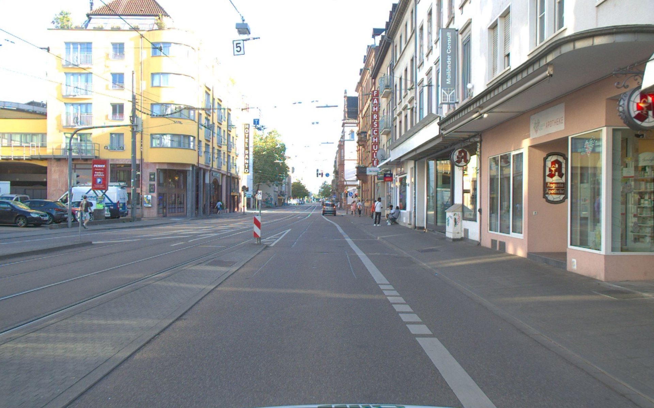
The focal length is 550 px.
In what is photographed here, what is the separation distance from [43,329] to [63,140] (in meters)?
50.7

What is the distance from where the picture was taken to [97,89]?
170ft

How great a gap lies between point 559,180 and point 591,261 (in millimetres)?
3201

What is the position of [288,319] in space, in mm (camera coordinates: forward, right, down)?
(7258, -580, 1493)

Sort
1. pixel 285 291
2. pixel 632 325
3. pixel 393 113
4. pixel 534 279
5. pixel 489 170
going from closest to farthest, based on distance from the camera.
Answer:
pixel 632 325 < pixel 285 291 < pixel 534 279 < pixel 489 170 < pixel 393 113

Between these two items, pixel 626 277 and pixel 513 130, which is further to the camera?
pixel 513 130

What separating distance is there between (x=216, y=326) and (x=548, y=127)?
29.9 ft

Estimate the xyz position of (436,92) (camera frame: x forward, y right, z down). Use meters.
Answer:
(25.11, 4.76, -4.72)

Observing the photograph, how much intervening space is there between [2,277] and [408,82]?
85.9 ft

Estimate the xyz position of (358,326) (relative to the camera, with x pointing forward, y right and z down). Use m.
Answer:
(6.80, 0.32, 1.49)

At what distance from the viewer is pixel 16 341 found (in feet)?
18.6

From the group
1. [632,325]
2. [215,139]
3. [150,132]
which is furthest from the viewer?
[215,139]

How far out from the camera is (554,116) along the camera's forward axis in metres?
12.3

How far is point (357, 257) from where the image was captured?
50.5ft

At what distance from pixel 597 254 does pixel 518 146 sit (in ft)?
15.9

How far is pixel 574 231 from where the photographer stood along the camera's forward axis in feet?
37.6

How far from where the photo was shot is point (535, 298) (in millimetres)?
8752

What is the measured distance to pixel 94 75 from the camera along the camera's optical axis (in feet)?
170

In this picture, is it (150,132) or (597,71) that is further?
(150,132)

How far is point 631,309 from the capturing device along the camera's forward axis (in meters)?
7.47

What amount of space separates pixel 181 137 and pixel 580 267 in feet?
151

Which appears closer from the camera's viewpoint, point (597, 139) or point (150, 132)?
point (597, 139)

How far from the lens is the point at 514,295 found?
9.15 m
